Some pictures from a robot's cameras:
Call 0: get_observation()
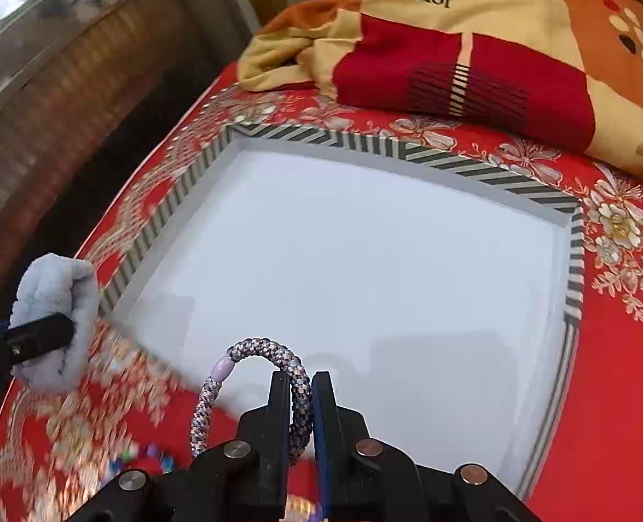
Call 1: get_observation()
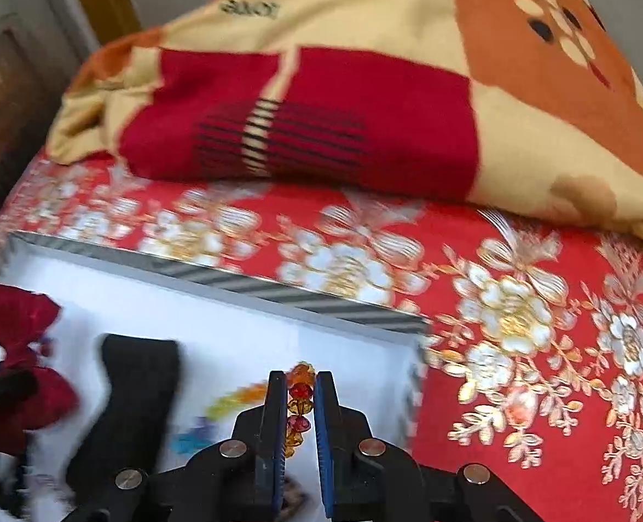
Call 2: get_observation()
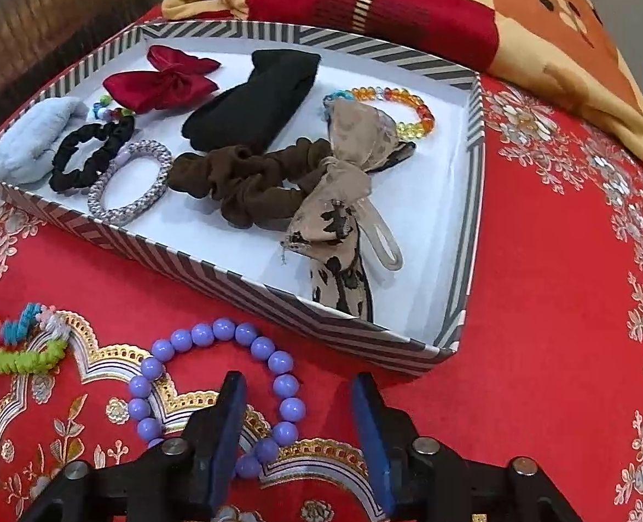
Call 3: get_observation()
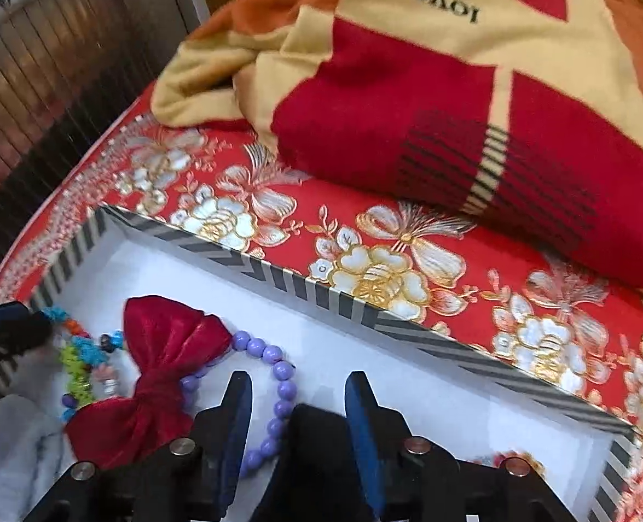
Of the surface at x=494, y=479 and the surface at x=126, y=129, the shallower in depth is the surface at x=494, y=479.
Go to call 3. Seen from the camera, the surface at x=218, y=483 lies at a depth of 6 cm.
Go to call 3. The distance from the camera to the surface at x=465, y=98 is 18 cm.
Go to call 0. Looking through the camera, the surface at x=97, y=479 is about 19 cm away.
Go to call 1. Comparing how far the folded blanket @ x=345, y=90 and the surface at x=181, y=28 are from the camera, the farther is the surface at x=181, y=28.
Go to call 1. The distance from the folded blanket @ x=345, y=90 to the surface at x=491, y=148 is 10 cm.
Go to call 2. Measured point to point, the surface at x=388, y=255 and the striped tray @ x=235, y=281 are 6 cm apart.
